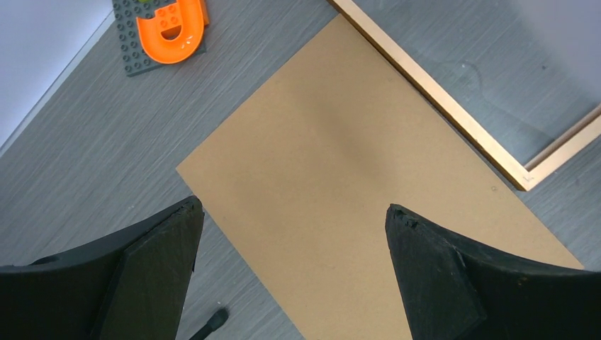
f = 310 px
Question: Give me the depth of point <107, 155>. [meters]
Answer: 0.456 m

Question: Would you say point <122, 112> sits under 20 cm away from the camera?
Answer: no

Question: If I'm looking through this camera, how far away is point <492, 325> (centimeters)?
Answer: 6.7 cm

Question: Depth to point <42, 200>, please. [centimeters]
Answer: 47.8 cm

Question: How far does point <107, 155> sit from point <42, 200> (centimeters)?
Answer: 13.9 cm

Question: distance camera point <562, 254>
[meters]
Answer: 0.334 m

